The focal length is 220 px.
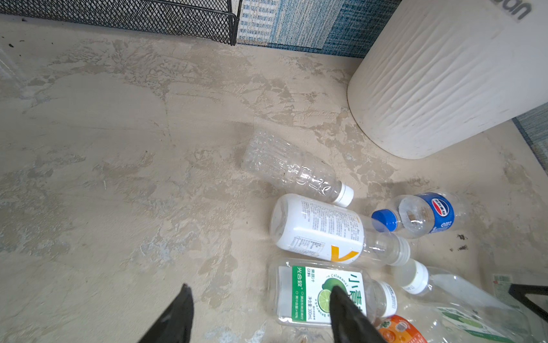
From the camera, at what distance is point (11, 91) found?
0.275 meters

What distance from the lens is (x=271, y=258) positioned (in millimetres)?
288

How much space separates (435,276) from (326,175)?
0.627 feet

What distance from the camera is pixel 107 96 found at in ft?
1.015

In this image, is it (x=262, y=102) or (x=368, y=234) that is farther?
(x=262, y=102)

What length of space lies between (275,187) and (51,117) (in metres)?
0.317

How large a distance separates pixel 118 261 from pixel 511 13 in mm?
480

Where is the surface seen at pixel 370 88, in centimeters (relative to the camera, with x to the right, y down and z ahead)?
(16.5, -13.4, 38.2)

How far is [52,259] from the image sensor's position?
22.3 centimetres

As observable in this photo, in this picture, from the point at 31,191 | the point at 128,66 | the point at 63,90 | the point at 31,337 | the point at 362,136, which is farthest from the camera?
the point at 362,136

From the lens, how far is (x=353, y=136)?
413mm

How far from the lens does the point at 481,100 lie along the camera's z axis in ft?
0.946

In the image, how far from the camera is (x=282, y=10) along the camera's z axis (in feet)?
1.352

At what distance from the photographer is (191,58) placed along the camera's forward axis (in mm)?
379

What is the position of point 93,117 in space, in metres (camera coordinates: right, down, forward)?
(-0.253, -0.072, 0.292)

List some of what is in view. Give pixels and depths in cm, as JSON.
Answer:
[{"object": "lime-label bottle", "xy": [298, 292], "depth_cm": 24.5}]

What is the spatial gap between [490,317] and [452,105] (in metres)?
0.278

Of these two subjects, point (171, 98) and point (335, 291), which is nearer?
point (335, 291)
